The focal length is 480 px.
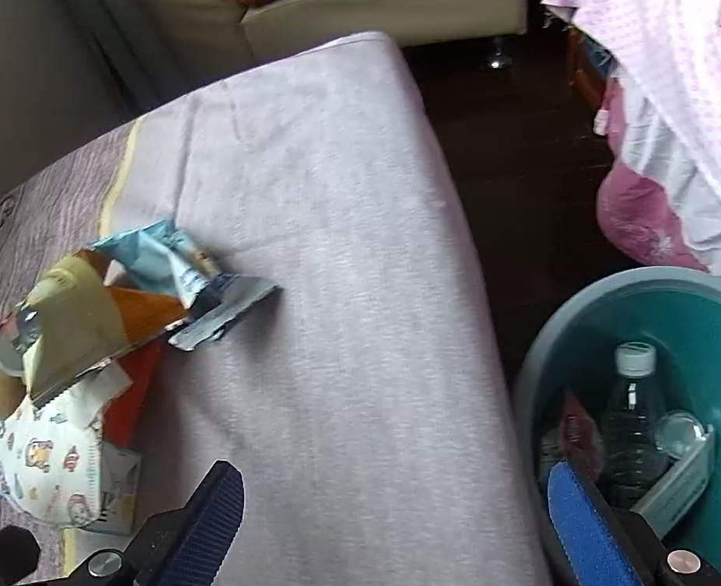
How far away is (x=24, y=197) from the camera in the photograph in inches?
17.47

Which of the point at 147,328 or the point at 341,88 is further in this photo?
the point at 341,88

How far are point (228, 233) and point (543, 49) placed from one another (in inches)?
48.57

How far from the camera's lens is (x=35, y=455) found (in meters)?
0.211

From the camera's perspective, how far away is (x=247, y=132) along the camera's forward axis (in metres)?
0.370

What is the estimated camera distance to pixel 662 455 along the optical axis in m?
0.339

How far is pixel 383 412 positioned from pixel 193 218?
20.3cm

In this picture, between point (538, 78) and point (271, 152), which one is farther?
point (538, 78)

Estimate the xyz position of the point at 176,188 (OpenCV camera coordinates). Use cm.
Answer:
(-14.6, -8.5, 35.6)

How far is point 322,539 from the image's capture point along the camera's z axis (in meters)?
0.200

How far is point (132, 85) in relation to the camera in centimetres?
98.4

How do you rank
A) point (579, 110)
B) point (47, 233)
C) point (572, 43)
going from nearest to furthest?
point (47, 233) → point (572, 43) → point (579, 110)

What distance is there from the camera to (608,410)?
0.355 meters

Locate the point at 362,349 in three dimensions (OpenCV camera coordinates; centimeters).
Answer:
(0.1, 2.9, 24.7)

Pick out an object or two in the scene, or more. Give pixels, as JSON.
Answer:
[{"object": "clear bottle", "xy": [631, 418]}]

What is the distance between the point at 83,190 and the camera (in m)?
0.399

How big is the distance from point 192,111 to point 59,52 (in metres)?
0.759

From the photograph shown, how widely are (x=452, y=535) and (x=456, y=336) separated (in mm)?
98
